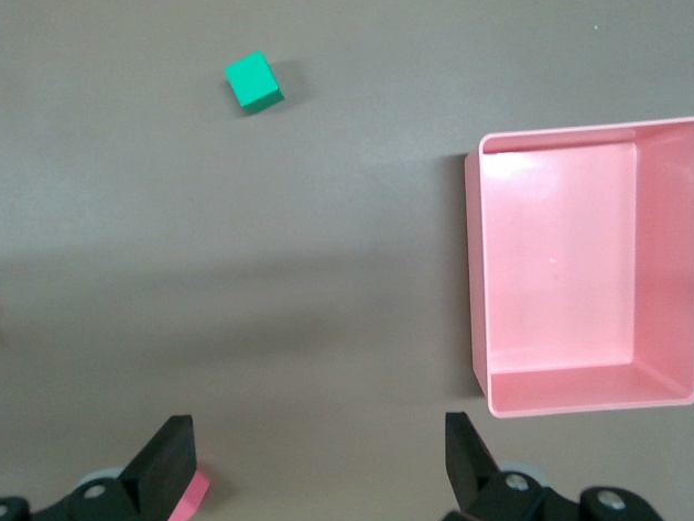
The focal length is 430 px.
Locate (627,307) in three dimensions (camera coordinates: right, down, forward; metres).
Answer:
(0.386, 0.065, 0.579)

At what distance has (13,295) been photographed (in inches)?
23.13

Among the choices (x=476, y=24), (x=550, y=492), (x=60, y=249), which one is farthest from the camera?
(x=60, y=249)

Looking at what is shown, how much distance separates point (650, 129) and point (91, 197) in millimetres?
690

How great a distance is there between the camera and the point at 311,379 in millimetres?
599

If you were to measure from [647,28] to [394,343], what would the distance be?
50.9cm

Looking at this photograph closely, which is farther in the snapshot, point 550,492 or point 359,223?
point 359,223

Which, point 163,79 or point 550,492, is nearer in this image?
point 550,492

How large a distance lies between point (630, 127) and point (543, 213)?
0.465ft

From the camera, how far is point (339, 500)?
0.624 m

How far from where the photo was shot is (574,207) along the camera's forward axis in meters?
0.560

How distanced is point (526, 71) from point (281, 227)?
0.371m

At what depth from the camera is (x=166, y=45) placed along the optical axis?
54.1 cm

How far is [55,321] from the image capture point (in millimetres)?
592

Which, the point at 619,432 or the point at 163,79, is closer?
the point at 163,79

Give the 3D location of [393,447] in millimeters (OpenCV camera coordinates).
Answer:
(68, 271, 612)

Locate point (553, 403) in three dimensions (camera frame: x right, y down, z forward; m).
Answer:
(0.248, 0.172, 0.506)

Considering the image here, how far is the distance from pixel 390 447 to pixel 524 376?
0.215m

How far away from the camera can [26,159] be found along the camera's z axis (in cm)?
56.2

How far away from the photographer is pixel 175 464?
13.3 cm

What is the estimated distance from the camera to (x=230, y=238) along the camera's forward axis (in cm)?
57.4

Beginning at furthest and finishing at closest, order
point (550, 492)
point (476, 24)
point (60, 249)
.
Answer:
point (60, 249), point (476, 24), point (550, 492)

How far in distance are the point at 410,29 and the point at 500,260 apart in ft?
1.047
